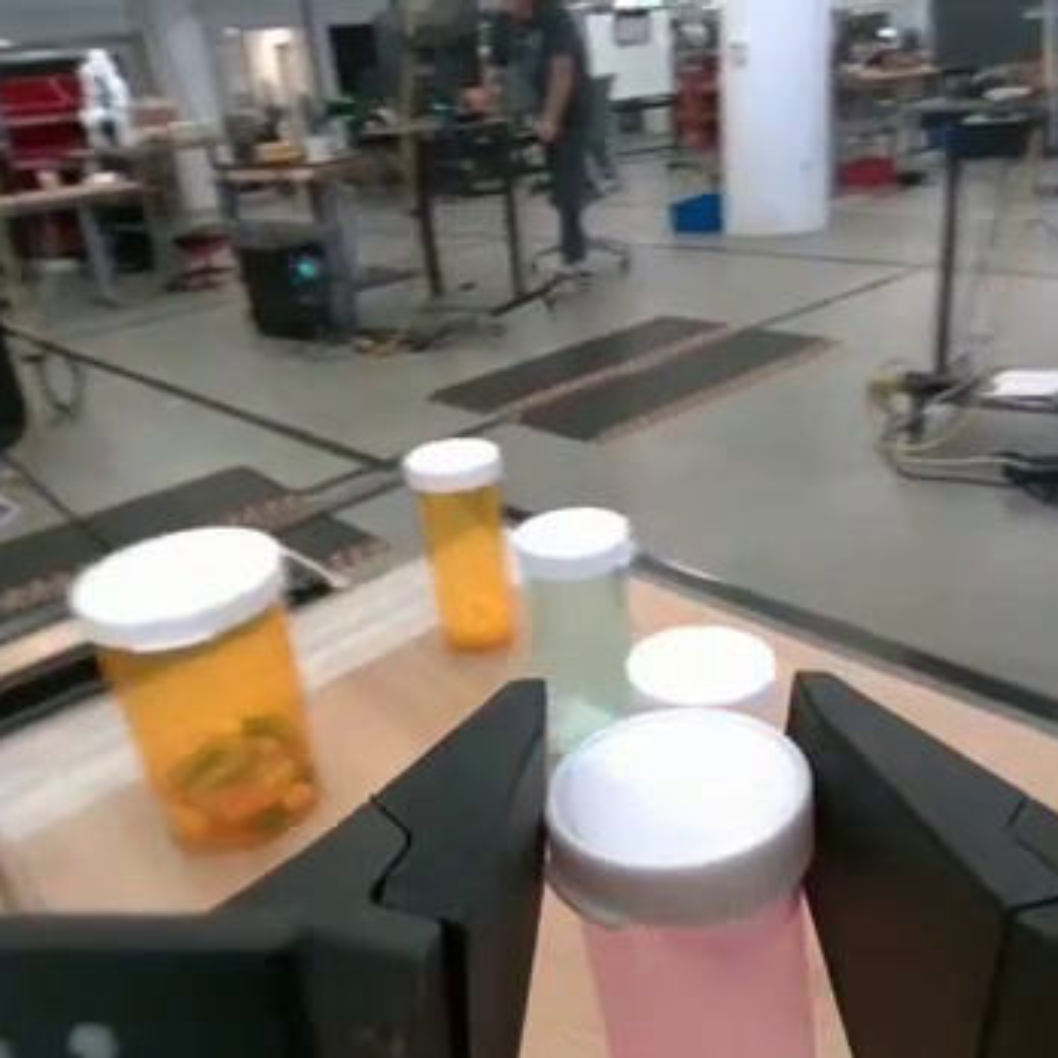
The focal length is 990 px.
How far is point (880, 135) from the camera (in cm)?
588.0
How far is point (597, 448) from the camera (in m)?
3.193
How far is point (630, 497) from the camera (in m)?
2.832
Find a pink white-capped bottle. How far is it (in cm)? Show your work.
Location: (685, 910)
Endpoints: (571, 903), (805, 900)
Size in the image = √((805 - 571)² + (903 - 900)²) = 234 px
Physical size ≈ 2.2 cm
Depth = focal length × physical size / size in the image = 990 × 2.2 / 234 = 9.3 cm
